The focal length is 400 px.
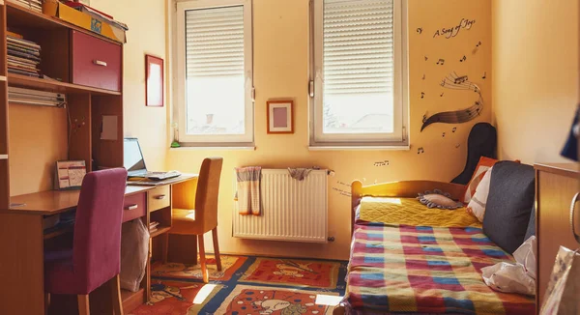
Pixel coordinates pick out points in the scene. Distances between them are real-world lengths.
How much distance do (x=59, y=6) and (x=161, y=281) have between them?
1937mm

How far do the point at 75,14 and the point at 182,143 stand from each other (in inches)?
68.5

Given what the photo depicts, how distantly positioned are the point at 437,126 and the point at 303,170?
1155 mm

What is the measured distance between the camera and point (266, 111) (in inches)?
140

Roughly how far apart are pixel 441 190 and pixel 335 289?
109 centimetres

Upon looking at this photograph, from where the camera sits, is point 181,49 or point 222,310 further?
point 181,49

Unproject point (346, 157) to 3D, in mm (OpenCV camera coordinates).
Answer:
(483, -4, 3400)

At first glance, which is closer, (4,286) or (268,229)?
(4,286)

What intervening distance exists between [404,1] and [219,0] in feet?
5.39

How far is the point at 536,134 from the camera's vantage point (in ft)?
7.36

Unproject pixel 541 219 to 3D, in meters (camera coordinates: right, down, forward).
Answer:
(0.79, 0.19, 1.24)

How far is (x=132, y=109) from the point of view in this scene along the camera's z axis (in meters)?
3.21

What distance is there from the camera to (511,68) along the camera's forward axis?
8.79 ft

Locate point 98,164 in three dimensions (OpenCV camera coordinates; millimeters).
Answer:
(-1300, 49, 2697)

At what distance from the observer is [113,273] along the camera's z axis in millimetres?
2051

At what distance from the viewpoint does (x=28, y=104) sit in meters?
2.28

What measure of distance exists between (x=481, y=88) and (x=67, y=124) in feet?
9.92

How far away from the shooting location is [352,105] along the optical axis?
11.3ft

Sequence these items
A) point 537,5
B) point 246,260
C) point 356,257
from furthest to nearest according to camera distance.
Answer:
point 246,260, point 537,5, point 356,257

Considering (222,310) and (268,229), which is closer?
(222,310)

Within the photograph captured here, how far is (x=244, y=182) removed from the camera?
347cm

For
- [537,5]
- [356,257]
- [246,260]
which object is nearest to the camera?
[356,257]

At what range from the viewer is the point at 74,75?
7.32 ft
